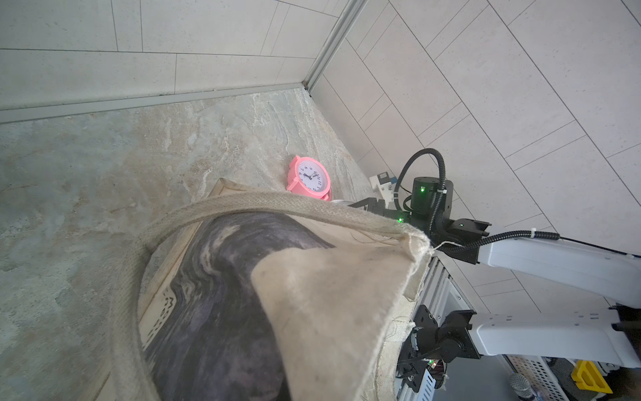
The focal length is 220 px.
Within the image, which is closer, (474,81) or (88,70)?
(88,70)

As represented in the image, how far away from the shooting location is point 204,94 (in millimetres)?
507

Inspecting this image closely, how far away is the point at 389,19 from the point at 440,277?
714mm

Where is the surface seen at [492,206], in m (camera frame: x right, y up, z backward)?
(0.488, 0.006, -0.604)

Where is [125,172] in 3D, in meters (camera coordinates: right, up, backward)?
(-0.302, 0.056, -0.361)

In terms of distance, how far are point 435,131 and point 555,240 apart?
0.356 meters

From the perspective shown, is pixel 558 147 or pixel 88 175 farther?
pixel 558 147

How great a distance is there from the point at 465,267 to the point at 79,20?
3.263 feet

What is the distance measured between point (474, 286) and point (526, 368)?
27.0cm

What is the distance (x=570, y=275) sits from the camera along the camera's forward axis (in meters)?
0.331

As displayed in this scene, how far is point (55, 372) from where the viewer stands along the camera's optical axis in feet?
0.808

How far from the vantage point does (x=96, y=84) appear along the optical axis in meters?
0.380

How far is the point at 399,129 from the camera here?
0.667 meters

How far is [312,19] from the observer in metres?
0.564

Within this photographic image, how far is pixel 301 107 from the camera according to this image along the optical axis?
692 millimetres

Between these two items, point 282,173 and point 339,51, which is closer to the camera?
point 282,173

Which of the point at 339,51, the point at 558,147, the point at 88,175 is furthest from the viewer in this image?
the point at 339,51

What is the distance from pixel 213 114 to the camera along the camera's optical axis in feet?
1.642

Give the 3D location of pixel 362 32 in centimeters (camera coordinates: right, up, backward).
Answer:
(14.2, 46.5, -62.9)

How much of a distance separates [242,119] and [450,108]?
0.531 m

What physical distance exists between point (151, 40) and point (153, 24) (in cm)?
2.8

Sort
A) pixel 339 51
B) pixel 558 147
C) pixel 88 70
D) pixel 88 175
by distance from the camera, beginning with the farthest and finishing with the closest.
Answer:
pixel 339 51, pixel 558 147, pixel 88 70, pixel 88 175

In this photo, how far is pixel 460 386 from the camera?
1.872 ft
